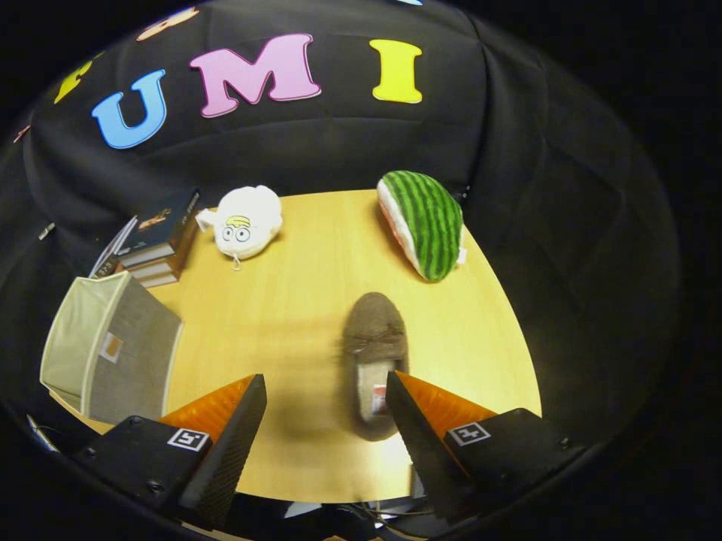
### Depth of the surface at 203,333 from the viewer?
14.6 in

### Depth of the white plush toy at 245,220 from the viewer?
17.8 in

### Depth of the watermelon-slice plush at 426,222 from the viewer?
16.2 in

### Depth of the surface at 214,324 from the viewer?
15.2 in

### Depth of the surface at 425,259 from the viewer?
16.7 in

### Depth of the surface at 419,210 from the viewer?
16.4 in

